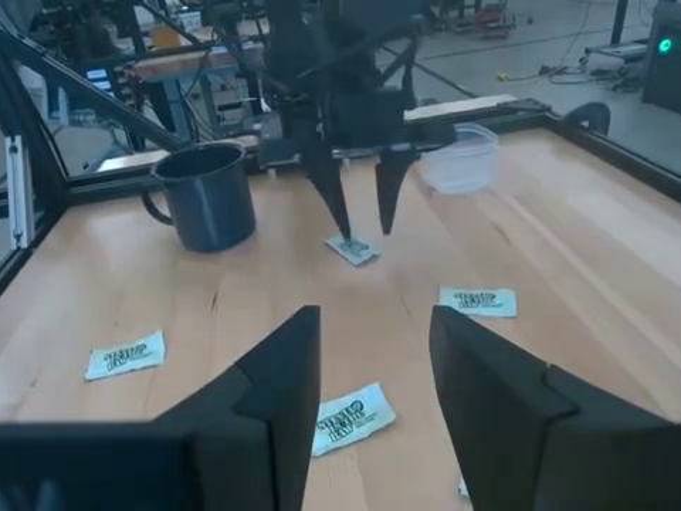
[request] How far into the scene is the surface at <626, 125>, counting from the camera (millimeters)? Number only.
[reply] 3148
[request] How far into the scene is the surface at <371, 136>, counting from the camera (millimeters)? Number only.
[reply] 382
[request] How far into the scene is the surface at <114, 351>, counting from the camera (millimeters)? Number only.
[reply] 385
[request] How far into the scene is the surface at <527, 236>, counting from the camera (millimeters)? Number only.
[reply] 459
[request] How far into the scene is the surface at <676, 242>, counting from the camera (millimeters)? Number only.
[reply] 422
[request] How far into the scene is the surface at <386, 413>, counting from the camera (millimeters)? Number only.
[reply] 298
